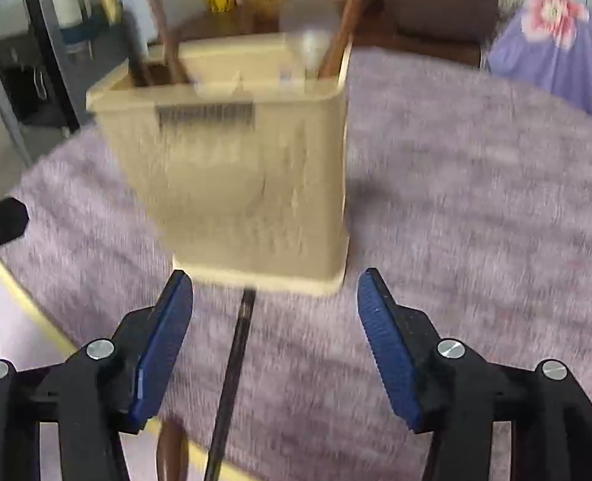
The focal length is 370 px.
please estimate depth for pixel <359, 373>
Give it in millimeters.
About 219 mm.
please estimate depth for pixel <68, 186>
Give it in millimeters.
About 380 mm.
please estimate depth for pixel <455, 291>
Give it in millimeters.
About 248 mm.
please estimate depth for pixel <330, 138>
Give it in millimeters.
About 167 mm.
please estimate depth for pixel <183, 422>
Give it in millimeters.
About 204 mm.
please estimate depth for pixel <112, 263>
Give it in millimeters.
About 297 mm.
Can you measure pixel <455, 291> to pixel <359, 373>, in millimeters?
About 91 mm.
Distance of pixel <50, 60> from the lens, in millimeters?
About 703 mm.
